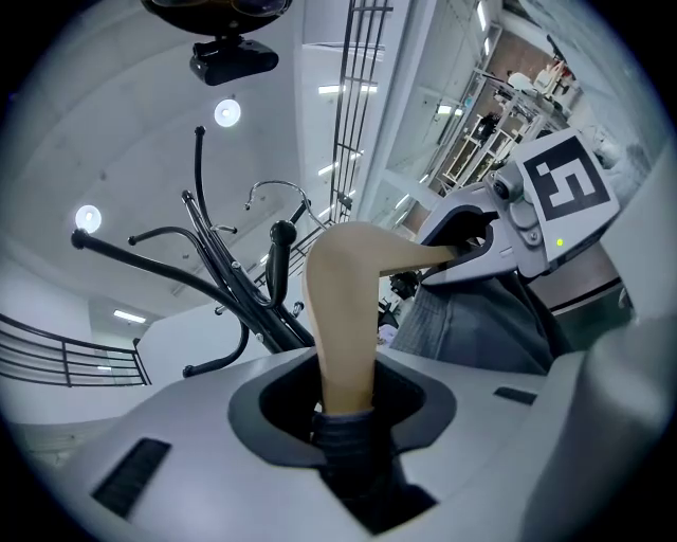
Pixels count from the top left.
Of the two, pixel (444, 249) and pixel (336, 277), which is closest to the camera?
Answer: Pixel (336, 277).
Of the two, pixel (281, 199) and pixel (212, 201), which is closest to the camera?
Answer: Pixel (212, 201).
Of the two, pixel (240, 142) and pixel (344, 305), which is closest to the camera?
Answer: Pixel (344, 305).
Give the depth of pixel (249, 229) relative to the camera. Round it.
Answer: Approx. 17 ft.
